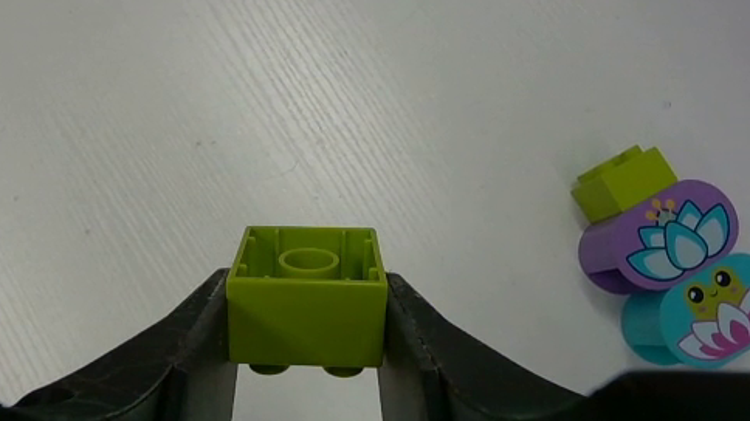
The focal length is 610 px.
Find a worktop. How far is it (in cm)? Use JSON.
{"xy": [96, 30], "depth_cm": 31.5}
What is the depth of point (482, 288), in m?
0.29
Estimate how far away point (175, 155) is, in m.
0.30
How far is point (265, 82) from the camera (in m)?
0.31
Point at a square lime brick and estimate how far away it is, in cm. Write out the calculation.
Location: (309, 297)
Endpoints: (228, 299), (384, 302)
Size in the image = sqrt((384 - 228)**2 + (302 - 299)**2) = 156 px
Physical size ~ 3.1 cm
Depth = focal length * physical size / size in the image = 610 * 3.1 / 156 = 12.1 cm
